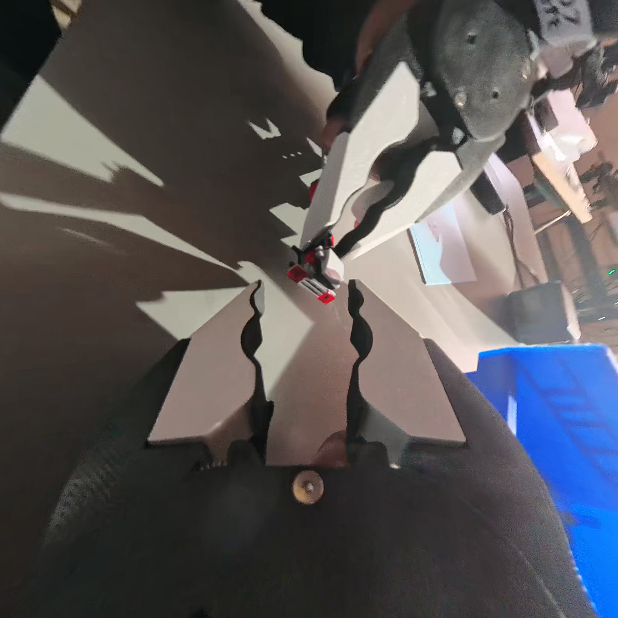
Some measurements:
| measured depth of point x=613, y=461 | 245 mm. |
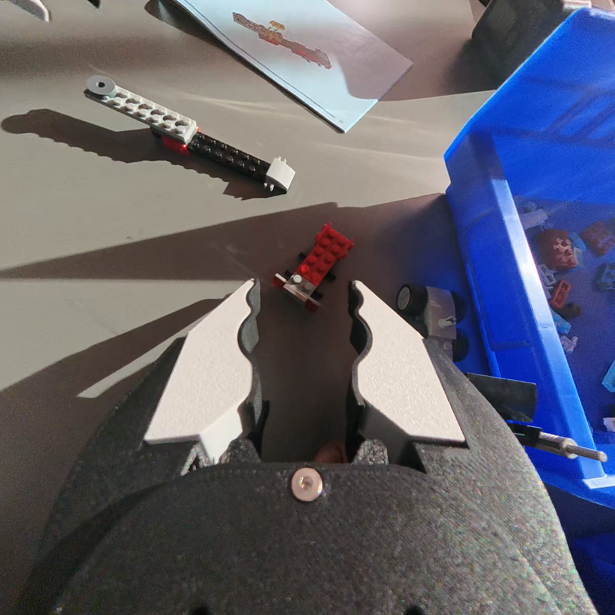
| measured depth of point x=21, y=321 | 133 mm. |
